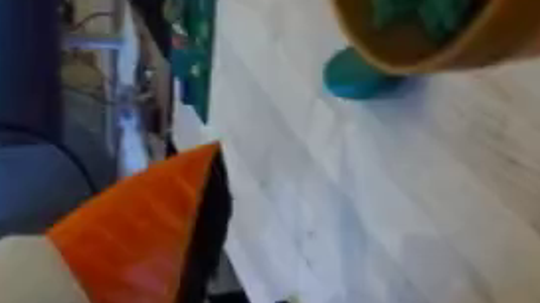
- the point at 119,24 to the point at 256,139 straight line (cm): 138.6
- measured depth of the point at 398,113 (cm): 43.9
- camera depth of the point at 254,210 (cm): 73.1
- camera-to-point at 206,119 distance (cm): 87.7
